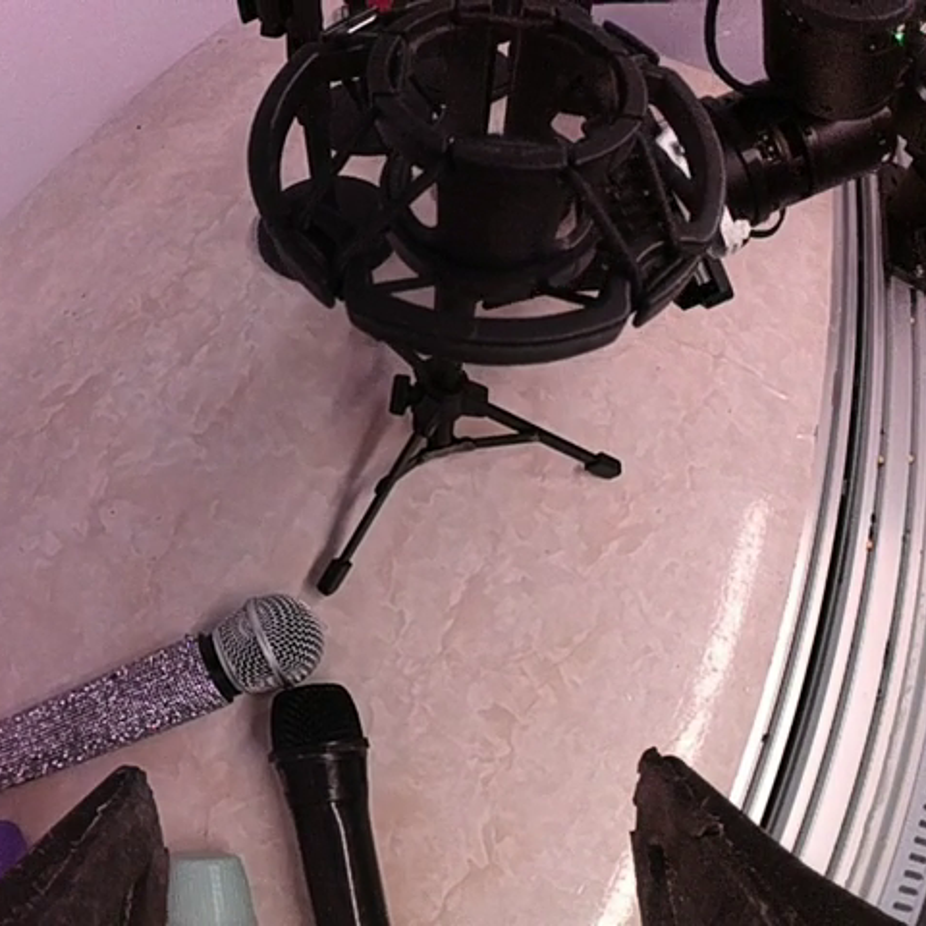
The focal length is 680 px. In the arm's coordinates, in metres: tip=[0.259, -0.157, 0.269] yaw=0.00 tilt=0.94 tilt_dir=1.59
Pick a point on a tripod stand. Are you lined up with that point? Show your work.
Tripod stand: at (436, 396)
Spot straight below the gripper: (418, 797)
Gap right in the image ~ 0.018 m
Gap up in the image ~ 0.200 m
Image right, in the arm's axes = (cos(yaw), sin(yaw)) = (cos(0.00), sin(0.00)) = (1.000, 0.000)
Image up, in the arm's axes = (-sin(yaw), cos(yaw)) = (0.000, 1.000)
Move = gap right * image right + gap up * image up = 0.018 * (1.000, 0.000) + 0.200 * (0.000, 1.000) = (0.018, 0.200) m
Target = tip + move = (0.259, -0.157) + (0.018, 0.200) = (0.277, 0.043) m
Length of the move = sqrt(0.018**2 + 0.200**2) = 0.201 m
Lined up (within 0.02 m)? 0.201 >= 0.02, so no
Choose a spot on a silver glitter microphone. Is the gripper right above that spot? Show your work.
Silver glitter microphone: at (265, 647)
Spot straight below the gripper: (418, 797)
Gap right in the image ~ -0.071 m
Gap up in the image ~ 0.073 m
Image right, in the arm's axes = (cos(yaw), sin(yaw)) = (cos(0.00), sin(0.00)) = (1.000, 0.000)
Image up, in the arm's axes = (-sin(yaw), cos(yaw)) = (0.000, 1.000)
Move = gap right * image right + gap up * image up = -0.071 * (1.000, 0.000) + 0.073 * (0.000, 1.000) = (-0.071, 0.073) m
Target = tip + move = (0.259, -0.157) + (-0.071, 0.073) = (0.188, -0.084) m
Length of the move = sqrt((-0.071)**2 + 0.073**2) = 0.102 m
Lined up (within 0.02 m)? 0.102 >= 0.02, so no
